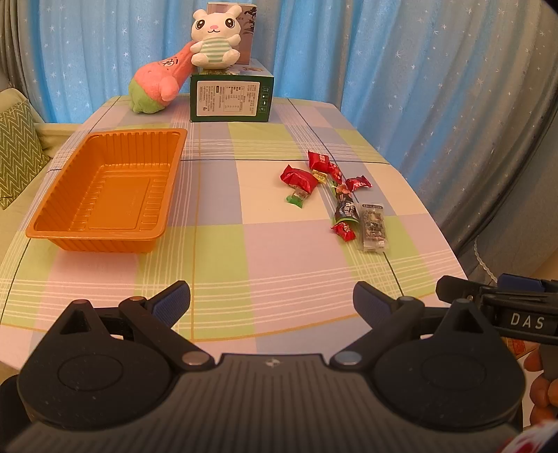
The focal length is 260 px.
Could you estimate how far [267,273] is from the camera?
345 millimetres

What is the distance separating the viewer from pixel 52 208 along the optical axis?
0.291 meters

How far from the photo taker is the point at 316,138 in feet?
2.092

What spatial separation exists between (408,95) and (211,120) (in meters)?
0.739

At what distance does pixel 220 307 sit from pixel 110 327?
0.747 feet

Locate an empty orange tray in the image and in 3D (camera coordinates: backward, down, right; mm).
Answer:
[104, 190], at (-401, -55, -303)

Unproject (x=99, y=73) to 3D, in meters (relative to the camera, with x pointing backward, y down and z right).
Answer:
(-0.852, -0.672, -0.788)

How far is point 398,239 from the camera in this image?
16.75 inches

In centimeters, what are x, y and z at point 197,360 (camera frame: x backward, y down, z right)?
(-5.8, 3.6, -1.9)

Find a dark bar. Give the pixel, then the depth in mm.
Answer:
(345, 208), 432 mm

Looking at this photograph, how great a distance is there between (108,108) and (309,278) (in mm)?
764

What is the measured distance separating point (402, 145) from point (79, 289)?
1.203 meters

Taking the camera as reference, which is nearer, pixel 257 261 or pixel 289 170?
pixel 257 261

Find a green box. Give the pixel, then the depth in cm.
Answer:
(230, 95), 58.7 cm

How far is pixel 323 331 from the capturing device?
11.57 inches

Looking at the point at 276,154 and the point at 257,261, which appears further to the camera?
the point at 276,154

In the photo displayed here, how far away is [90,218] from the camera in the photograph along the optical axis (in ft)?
1.160

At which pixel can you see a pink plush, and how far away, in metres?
[157,81], 0.564 metres

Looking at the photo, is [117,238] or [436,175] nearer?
[117,238]

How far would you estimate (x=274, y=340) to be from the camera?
0.915ft

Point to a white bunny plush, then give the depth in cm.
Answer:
[213, 32], 49.9 cm

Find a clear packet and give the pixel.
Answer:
[373,226]

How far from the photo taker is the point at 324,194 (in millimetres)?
482
